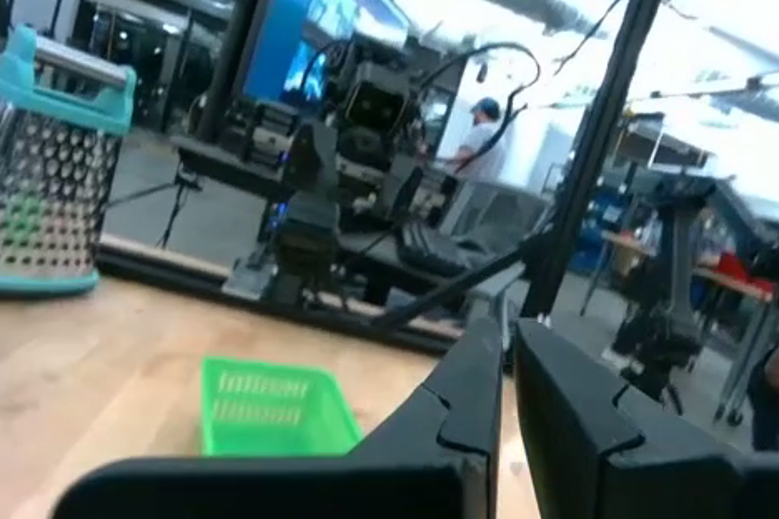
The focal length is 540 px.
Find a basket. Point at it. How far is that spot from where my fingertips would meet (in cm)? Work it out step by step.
Where the fingertips would meet: at (503, 335), depth ≈ 11.0 cm
Basket: at (277, 413), depth ≈ 47.7 cm
Ahead = object depth - fingertip depth = 47.7 - 11.0 = 36.7 cm
Right of the fingertips ≈ -16.7 cm
Down from the fingertips ≈ 13.4 cm
Straight-line distance = sqrt(ahead^2 + right^2 + down^2) = sqrt(36.7^2 + (-16.7)^2 + 13.4^2) = 42.5 cm
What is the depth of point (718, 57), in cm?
430.8
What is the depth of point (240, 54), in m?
1.11
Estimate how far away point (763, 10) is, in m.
3.99
